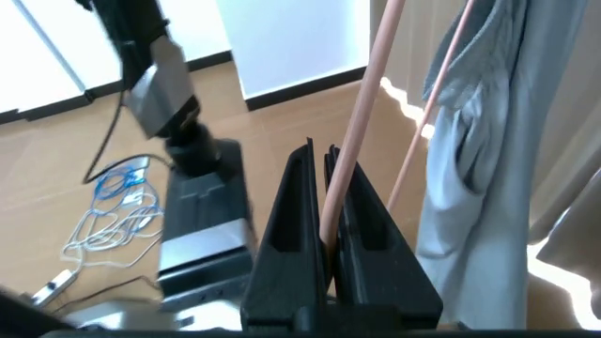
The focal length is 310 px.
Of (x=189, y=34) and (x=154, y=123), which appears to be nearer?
(x=154, y=123)

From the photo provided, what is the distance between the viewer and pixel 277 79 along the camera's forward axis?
198.5cm

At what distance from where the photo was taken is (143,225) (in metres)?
1.439

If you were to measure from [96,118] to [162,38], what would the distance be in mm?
2330

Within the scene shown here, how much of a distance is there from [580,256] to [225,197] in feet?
3.445

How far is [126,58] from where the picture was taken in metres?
0.384

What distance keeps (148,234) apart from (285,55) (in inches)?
49.99

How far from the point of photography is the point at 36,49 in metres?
2.226

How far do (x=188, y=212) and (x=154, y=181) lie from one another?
4.248 ft

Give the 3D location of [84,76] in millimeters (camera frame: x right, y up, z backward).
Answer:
(-1743, 745, -2438)

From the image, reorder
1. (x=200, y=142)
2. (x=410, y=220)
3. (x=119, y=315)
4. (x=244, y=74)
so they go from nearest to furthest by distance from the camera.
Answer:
(x=119, y=315) < (x=200, y=142) < (x=410, y=220) < (x=244, y=74)

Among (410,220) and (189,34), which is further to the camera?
(189,34)

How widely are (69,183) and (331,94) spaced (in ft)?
5.541

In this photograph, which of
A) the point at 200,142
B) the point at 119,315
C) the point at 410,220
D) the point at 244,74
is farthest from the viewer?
the point at 244,74

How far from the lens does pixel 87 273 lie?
131.8cm

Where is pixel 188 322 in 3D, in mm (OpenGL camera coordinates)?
(-144, -200, -392)

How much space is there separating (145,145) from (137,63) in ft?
5.551

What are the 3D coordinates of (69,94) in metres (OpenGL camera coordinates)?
(-1.900, 0.612, -2.483)

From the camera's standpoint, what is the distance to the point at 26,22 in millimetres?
2106

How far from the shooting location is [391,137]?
1.424 meters

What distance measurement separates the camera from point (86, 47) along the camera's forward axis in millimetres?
2302

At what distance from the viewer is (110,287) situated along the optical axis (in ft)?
4.078

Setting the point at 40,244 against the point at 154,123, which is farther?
the point at 40,244
